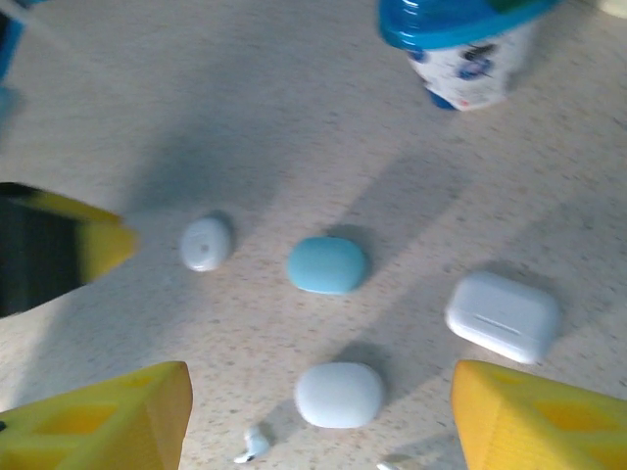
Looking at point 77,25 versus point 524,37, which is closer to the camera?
point 524,37

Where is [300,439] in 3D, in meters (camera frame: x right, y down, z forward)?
(-0.011, 0.145, 0.276)

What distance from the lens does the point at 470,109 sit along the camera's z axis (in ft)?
0.93

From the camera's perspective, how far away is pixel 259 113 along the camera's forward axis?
372 mm

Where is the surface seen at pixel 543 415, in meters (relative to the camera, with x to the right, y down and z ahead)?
(0.039, 0.030, 0.065)

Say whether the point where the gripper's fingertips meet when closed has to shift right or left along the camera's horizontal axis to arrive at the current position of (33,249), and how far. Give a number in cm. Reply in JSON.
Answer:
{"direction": "left", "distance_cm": 16.0}

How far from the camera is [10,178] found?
533mm

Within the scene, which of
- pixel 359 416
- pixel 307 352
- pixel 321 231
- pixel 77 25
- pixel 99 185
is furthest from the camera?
pixel 77 25

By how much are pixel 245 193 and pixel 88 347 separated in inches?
8.98

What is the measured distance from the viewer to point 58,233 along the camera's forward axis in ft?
0.73

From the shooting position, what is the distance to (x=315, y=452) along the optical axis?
0.27 metres

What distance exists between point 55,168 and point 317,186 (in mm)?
382

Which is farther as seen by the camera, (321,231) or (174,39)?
(174,39)

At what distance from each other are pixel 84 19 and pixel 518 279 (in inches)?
26.19

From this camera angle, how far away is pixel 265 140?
35.9 cm

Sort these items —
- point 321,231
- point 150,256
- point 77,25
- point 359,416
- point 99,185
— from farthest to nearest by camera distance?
1. point 77,25
2. point 99,185
3. point 150,256
4. point 321,231
5. point 359,416

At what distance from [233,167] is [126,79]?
23.4 cm

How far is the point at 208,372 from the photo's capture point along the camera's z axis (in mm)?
322

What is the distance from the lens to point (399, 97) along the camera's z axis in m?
0.31

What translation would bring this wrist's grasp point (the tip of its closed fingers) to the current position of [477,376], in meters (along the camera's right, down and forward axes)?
(0.033, -0.006, -0.014)

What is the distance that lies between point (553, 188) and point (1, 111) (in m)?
0.75

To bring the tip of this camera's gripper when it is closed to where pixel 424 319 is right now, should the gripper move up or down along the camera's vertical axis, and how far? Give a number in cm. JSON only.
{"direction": "down", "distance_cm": 2.1}

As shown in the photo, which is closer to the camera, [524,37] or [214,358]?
[524,37]

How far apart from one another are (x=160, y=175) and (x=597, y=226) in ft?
1.26

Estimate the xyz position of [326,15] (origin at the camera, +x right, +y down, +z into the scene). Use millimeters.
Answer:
(11, -216, 368)

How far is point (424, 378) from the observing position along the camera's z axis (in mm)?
252

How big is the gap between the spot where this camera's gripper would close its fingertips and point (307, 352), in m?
0.20
